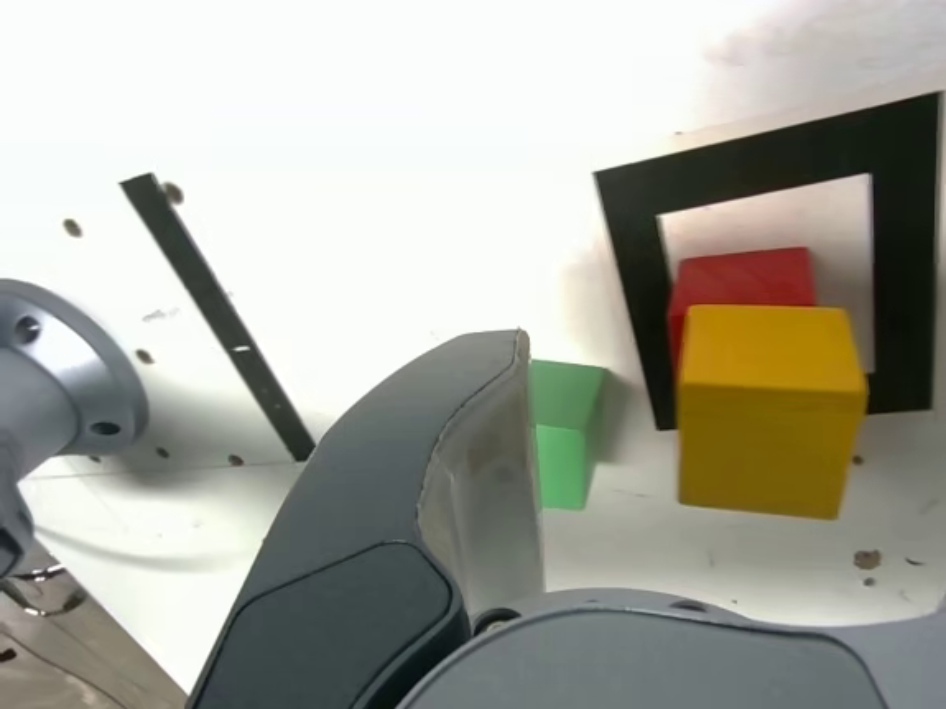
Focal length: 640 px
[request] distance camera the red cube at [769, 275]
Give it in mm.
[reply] 193 mm
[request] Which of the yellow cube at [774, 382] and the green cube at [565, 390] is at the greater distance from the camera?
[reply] The green cube
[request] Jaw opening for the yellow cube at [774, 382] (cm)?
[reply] 4.1 cm
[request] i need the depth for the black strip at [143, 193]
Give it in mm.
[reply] 259 mm
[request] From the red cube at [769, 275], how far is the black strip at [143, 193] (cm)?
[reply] 24.2 cm
